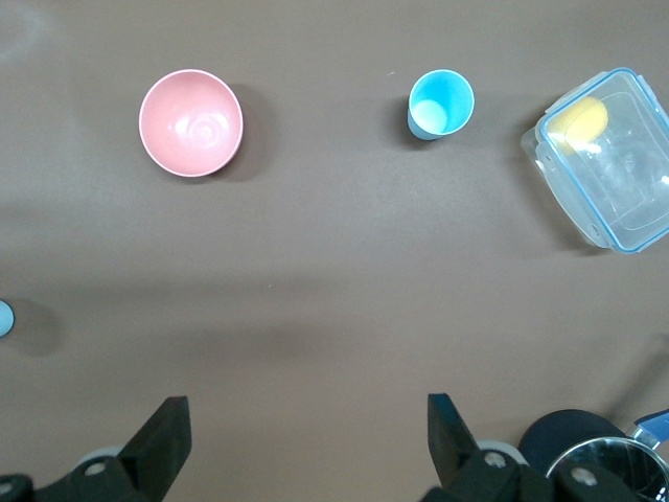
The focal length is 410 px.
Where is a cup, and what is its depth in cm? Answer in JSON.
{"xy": [442, 94], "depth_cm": 53.2}
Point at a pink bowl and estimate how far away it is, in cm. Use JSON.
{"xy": [191, 122], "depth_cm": 55.5}
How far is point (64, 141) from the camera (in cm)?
57.1
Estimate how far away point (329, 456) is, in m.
0.595
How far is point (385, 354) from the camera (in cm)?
58.2
